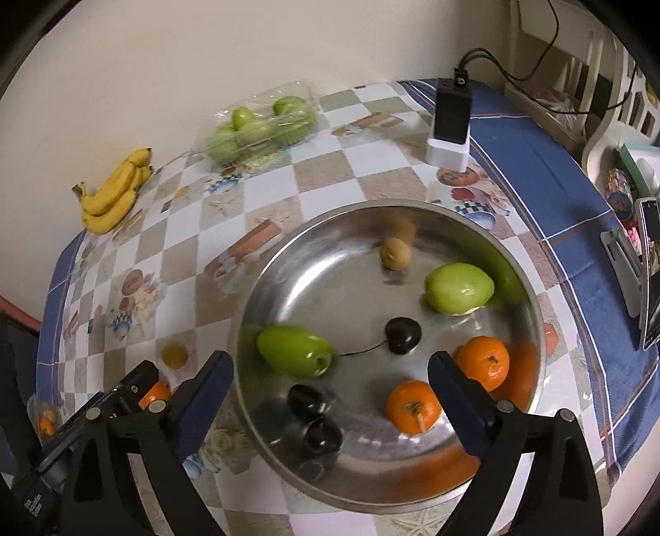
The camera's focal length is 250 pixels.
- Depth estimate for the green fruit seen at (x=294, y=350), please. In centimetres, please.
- 16.9 centimetres
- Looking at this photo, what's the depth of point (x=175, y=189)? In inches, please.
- 13.7 inches
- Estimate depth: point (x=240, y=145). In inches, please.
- 11.7 inches
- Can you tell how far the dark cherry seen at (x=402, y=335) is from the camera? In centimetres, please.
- 16.9 centimetres
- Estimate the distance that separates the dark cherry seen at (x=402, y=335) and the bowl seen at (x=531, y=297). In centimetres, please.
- 10.5 centimetres
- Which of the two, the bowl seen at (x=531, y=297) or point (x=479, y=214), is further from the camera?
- Point (x=479, y=214)
